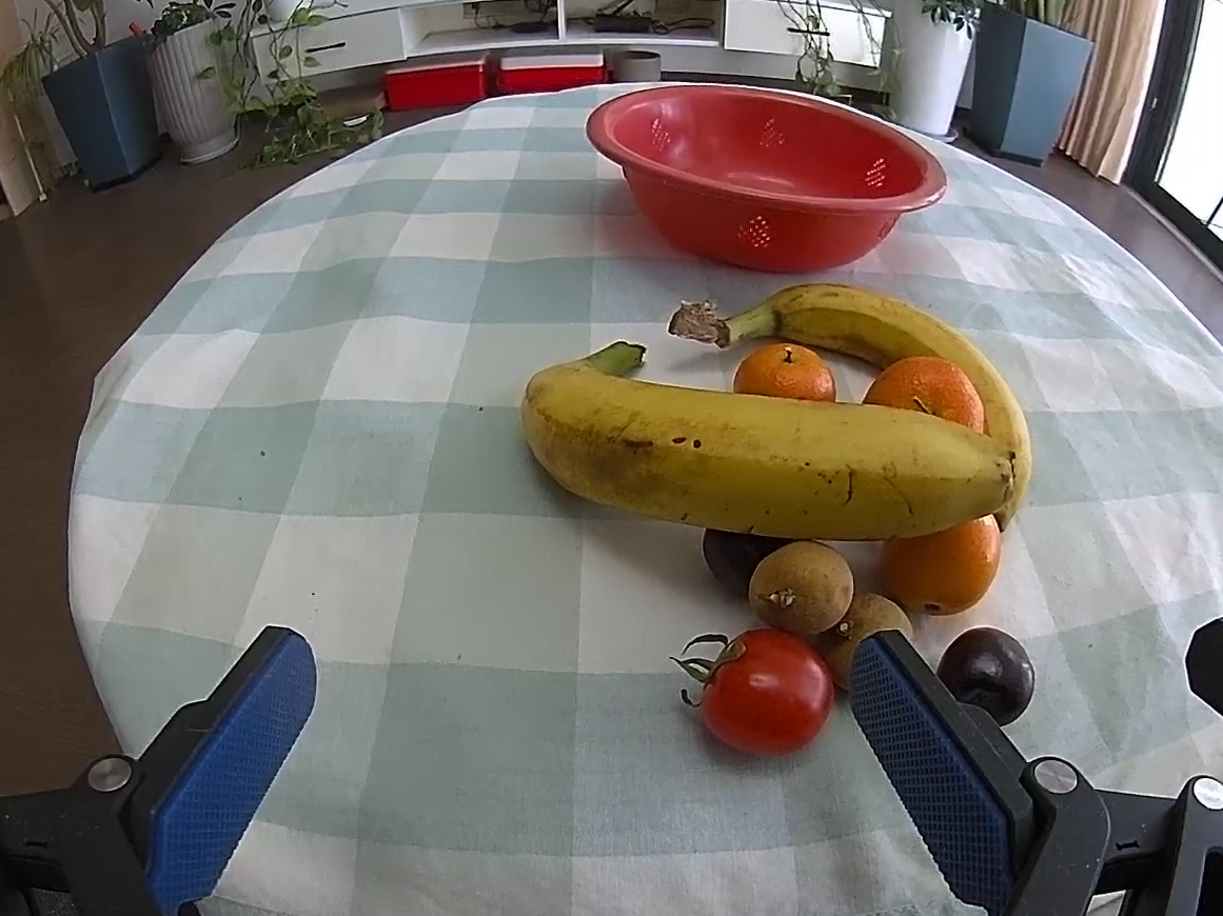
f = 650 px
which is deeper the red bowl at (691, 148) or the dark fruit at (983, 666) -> Of the red bowl at (691, 148) and the dark fruit at (983, 666), the more distant from the viewpoint is the red bowl.
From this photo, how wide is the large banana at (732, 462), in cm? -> A gripper closing on the large banana at (732, 462) needs an opening of about 3.5 cm.
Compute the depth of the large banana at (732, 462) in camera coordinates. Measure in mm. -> From where the picture was taken, the large banana at (732, 462) is about 158 mm away.
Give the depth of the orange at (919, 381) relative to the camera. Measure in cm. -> From where the picture was taken, the orange at (919, 381) is about 17.1 cm away.
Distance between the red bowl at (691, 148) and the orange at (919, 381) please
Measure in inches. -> The estimated distance from the orange at (919, 381) to the red bowl at (691, 148) is 10.7 in.
